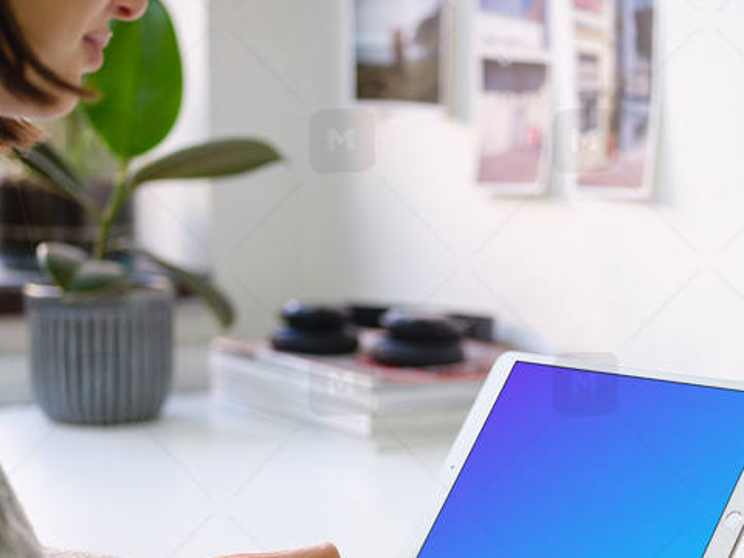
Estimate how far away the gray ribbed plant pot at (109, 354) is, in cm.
169.2
